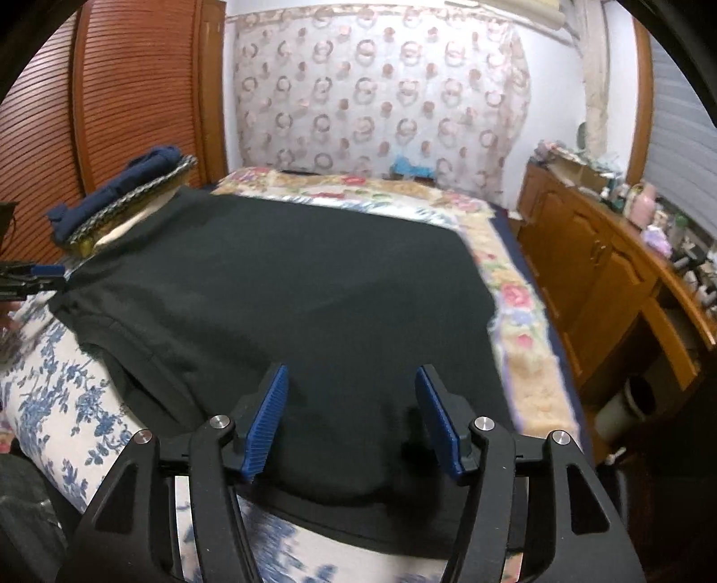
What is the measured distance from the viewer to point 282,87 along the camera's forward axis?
1.607 metres

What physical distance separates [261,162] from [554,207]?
2.185 m

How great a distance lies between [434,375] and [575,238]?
1450mm

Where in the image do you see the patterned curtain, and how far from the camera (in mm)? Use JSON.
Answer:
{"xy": [381, 99], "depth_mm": 1583}

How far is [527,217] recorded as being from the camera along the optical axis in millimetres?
1623

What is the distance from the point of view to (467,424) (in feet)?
0.236

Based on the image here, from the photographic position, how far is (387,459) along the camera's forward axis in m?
0.120

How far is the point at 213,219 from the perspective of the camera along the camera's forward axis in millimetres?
336

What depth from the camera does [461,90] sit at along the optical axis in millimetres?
1389

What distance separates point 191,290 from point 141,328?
60 millimetres

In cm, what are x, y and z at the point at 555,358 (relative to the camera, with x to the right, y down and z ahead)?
(47.0, 14.2, 49.7)

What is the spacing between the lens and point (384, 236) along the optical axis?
290mm

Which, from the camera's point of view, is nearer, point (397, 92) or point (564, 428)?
point (564, 428)

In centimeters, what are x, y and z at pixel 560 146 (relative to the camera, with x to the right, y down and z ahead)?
(122.4, -87.9, 108.4)

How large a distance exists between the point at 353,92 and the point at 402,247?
75.63 inches

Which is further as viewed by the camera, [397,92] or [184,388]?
[397,92]

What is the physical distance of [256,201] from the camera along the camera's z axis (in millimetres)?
377

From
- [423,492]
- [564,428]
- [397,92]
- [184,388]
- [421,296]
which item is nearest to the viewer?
[423,492]
